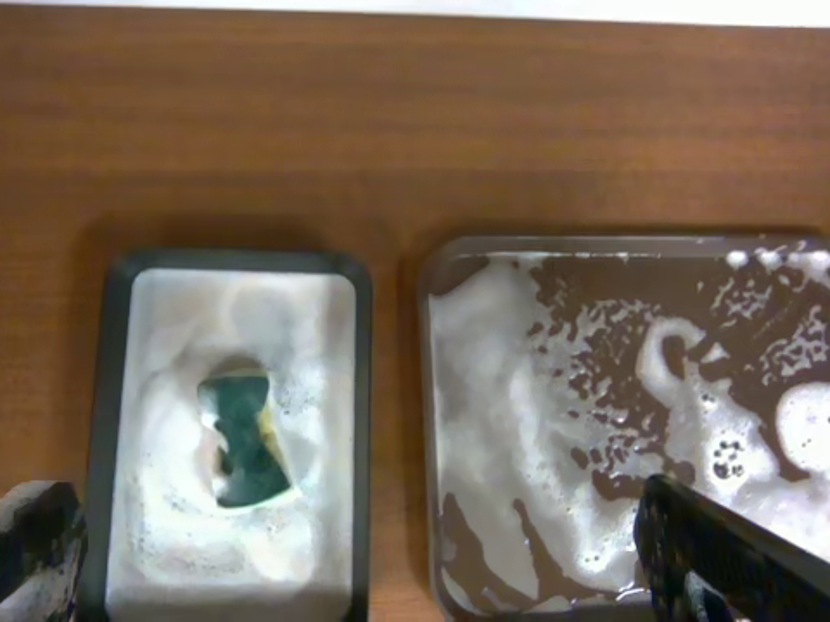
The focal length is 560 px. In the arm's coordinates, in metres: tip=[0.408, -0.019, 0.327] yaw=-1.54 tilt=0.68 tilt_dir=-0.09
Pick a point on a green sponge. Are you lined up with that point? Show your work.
Green sponge: pixel (237, 389)
Going straight down, the gripper lands at: (319, 452)
Error right in the picture ≈ -0.058 m
Error up in the picture ≈ 0.043 m
Picture right, in the arm's axes = (cos(yaw), sin(yaw)) = (cos(-1.54), sin(-1.54)) = (0.031, -1.000)
Picture up, in the arm's axes = (-sin(yaw), cos(yaw)) = (1.000, 0.031)
Move = error right × picture right + error up × picture up = -0.058 × (0.031, -1.000) + 0.043 × (1.000, 0.031) = (0.041, 0.059) m
Target = tip + move = (0.408, -0.019) + (0.041, 0.059) = (0.449, 0.040) m
Length of the move = √(0.041² + 0.059²) = 0.072 m
Lined up (within 0.02 m)? 0.072 ≥ 0.02, so no
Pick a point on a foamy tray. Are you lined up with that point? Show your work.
Foamy tray: pixel (153, 303)
Going straight down, the gripper lands at: (319, 452)
Error right in the picture ≈ -0.129 m
Error up in the picture ≈ 0.108 m
Picture right, in the arm's axes = (cos(yaw), sin(yaw)) = (cos(-1.54), sin(-1.54)) = (0.031, -1.000)
Picture up, in the arm's axes = (-sin(yaw), cos(yaw)) = (1.000, 0.031)
Move = error right × picture right + error up × picture up = -0.129 × (0.031, -1.000) + 0.108 × (1.000, 0.031) = (0.104, 0.132) m
Target = tip + move = (0.408, -0.019) + (0.104, 0.132) = (0.512, 0.113) m
Length of the move = √(0.104² + 0.132²) = 0.168 m
Lined up (within 0.02 m)? 0.168 ≥ 0.02, so no
